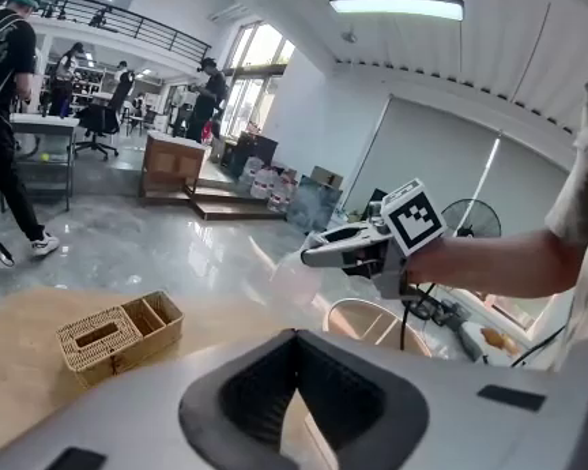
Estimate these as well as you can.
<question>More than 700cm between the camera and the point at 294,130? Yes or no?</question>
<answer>No.</answer>
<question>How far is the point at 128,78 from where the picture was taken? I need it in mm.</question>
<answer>1785mm.</answer>
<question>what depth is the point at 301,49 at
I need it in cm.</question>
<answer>250cm.</answer>
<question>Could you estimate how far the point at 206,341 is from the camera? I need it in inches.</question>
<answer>23in.</answer>
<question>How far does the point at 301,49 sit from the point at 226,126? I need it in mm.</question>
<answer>3732mm.</answer>
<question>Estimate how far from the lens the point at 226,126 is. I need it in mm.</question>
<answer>5530mm.</answer>
